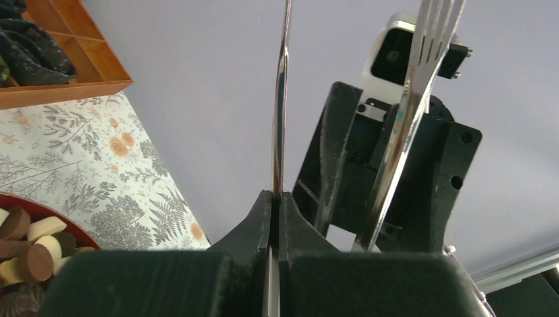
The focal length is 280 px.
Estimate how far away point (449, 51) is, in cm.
18.8
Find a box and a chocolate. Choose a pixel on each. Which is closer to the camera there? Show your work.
Box: at (55, 19), depth: about 45.2 cm
Chocolate: at (14, 228), depth: about 27.8 cm
Compare the depths: 27.8 < 45.2
Answer: chocolate
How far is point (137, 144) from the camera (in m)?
0.571
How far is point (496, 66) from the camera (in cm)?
57.9
